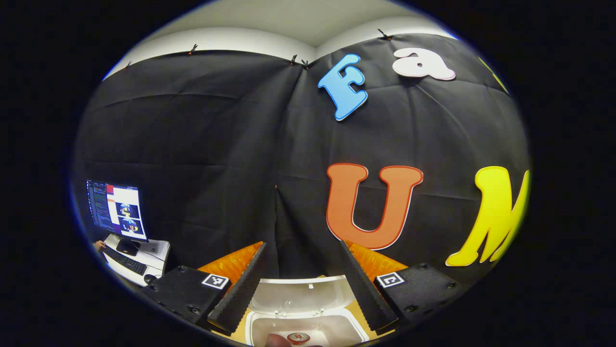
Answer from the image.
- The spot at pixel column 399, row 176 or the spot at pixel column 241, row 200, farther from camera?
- the spot at pixel column 241, row 200
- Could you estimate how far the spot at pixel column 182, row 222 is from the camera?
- roughly 58.5 cm
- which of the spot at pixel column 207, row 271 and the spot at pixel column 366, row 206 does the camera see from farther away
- the spot at pixel column 366, row 206
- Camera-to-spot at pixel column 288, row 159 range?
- roughly 68.2 cm
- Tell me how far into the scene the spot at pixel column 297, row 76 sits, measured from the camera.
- roughly 69.0 cm
